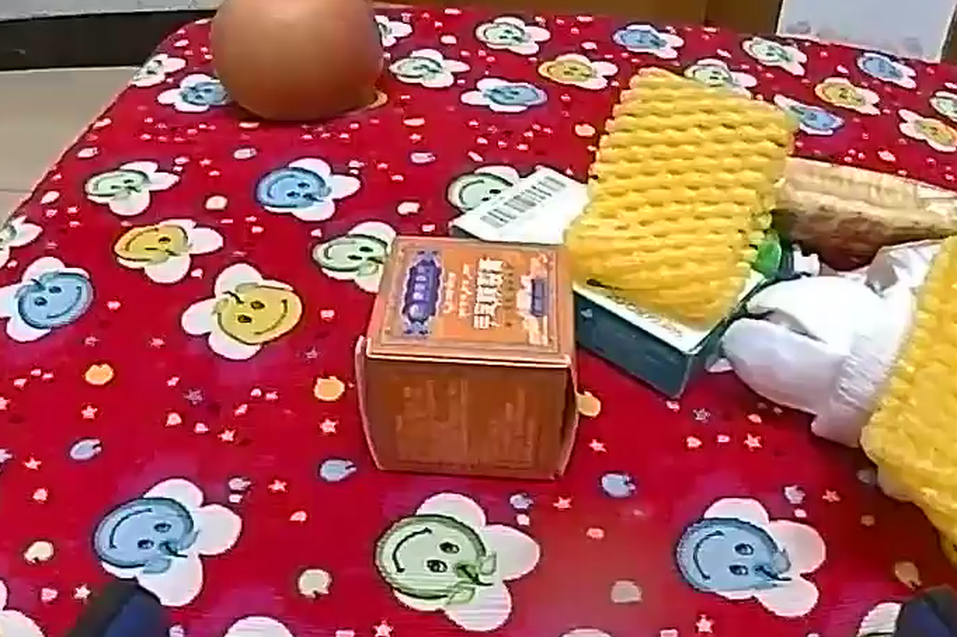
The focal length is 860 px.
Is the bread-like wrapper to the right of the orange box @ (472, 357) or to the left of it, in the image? Right
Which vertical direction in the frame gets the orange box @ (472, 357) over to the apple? Up
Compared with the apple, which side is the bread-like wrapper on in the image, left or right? Right
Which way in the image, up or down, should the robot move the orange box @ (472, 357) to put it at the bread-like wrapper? Up
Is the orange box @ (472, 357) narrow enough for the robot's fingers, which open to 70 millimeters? Yes
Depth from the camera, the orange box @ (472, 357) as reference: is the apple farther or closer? Farther
